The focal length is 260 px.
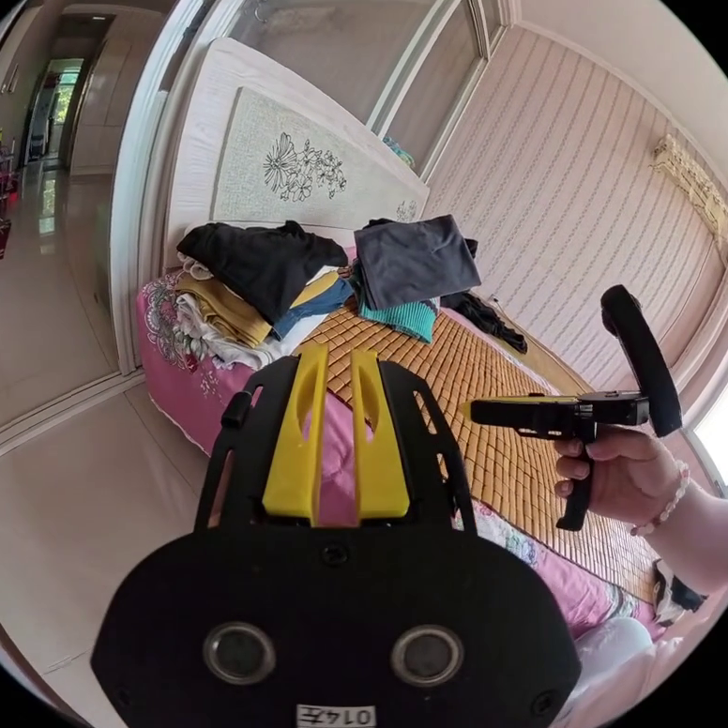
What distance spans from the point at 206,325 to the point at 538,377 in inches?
57.19

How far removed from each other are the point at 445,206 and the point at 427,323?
1747mm

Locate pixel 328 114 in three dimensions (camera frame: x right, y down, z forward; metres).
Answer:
(-0.098, -0.807, 0.616)

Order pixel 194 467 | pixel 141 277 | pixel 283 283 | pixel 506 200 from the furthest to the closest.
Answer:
pixel 506 200
pixel 194 467
pixel 141 277
pixel 283 283

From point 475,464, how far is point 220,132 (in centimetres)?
91.8

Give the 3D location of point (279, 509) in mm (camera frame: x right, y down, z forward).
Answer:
(-21, 38, 60)

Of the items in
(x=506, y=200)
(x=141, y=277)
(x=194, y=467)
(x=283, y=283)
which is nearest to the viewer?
(x=283, y=283)

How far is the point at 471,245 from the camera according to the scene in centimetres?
74.6

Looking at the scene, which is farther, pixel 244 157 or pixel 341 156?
pixel 341 156

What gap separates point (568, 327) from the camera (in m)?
1.899

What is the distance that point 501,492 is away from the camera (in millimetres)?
460

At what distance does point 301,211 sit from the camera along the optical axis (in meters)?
0.796

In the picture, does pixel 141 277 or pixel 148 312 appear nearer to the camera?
pixel 148 312

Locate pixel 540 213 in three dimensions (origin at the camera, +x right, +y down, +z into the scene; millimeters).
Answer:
(1446, -1165, 1637)

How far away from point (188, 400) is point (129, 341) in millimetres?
471

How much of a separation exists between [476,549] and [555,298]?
2.488 metres

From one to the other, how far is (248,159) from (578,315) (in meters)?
2.516

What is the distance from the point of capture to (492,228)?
1873 mm

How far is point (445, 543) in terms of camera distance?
5.1cm

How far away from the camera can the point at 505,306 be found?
2088mm

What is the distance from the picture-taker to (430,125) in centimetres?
159.4

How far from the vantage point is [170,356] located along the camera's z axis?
47.4cm

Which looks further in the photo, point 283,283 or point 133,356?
point 133,356
